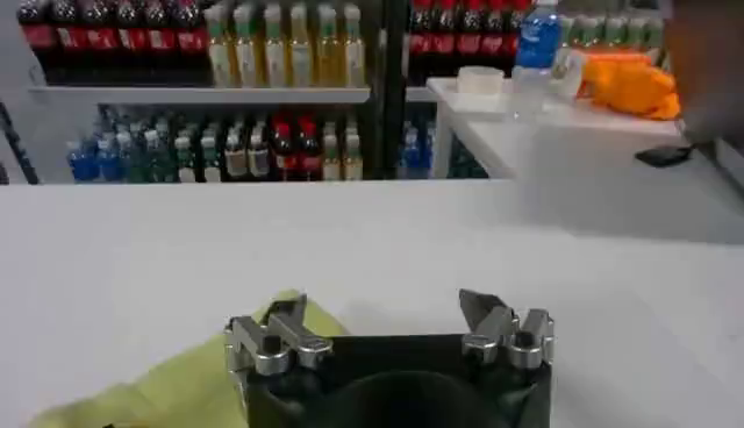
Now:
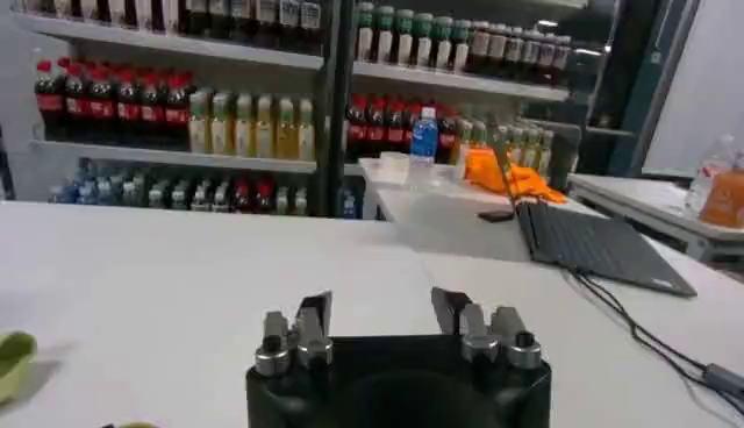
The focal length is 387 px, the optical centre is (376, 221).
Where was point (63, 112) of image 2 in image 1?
[57, 47]
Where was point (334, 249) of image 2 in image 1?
[443, 242]
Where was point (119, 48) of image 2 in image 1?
out of view
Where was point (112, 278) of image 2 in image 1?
[58, 350]
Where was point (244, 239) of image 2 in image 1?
[293, 231]
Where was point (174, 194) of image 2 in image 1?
[204, 141]
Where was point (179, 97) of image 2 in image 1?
[192, 14]
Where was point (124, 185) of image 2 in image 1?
[146, 134]
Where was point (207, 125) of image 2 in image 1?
[231, 49]
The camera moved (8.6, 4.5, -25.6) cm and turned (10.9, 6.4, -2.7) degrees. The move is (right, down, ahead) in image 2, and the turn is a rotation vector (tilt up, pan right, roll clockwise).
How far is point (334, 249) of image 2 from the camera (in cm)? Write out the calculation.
Match in image 1: (443, 242)
Lens distortion: small
Corrected for the turn = (443, 242) rotated by (-10.9, -6.4, 2.7) degrees = (398, 319)
Disparity in y = 319 - 249 = 70 px
Pixels from centre = 319 - 221 = 98 px
Depth = (focal length · move down - pixels from centre · move ahead) / disparity = (387 · 4.5 - 98 · (-25.6)) / 70 = (1741.5 - (-2508.8)) / 70 = 4250.3 / 70 = 60.7 cm
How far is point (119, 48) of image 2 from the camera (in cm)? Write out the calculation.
Match in image 1: out of view, so can't triangulate
Depth ≈ 141.6 cm
